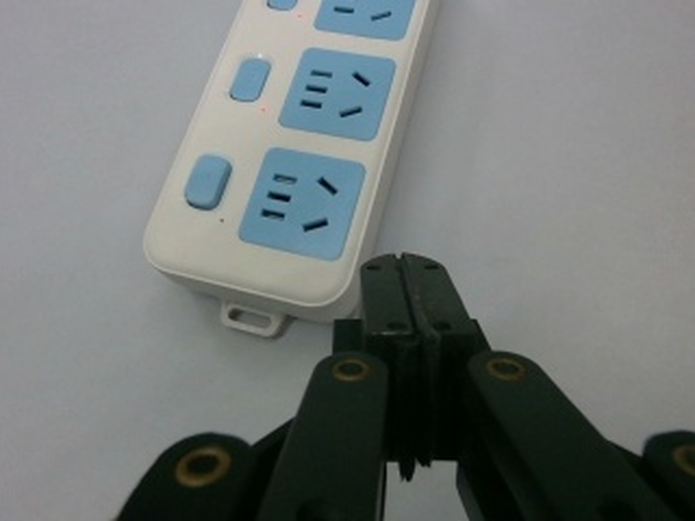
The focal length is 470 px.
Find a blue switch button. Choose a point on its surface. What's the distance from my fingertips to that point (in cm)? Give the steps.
Where the fingertips would meet: at (400, 292), depth ≈ 11.4 cm
Blue switch button: at (205, 189), depth ≈ 15.4 cm
Forward = object depth - fingertip depth = 15.4 - 11.4 = 4.0 cm
Right of the fingertips ≈ -6.0 cm
Down from the fingertips ≈ -3.1 cm
Total distance = √(forward² + right² + down²) = √(4.0² + (-6.0)² + (-3.1)²) = 7.8 cm
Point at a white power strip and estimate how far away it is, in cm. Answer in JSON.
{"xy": [263, 226], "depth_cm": 14.9}
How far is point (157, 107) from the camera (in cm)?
20.6
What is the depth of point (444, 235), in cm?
17.4
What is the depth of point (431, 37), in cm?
19.8
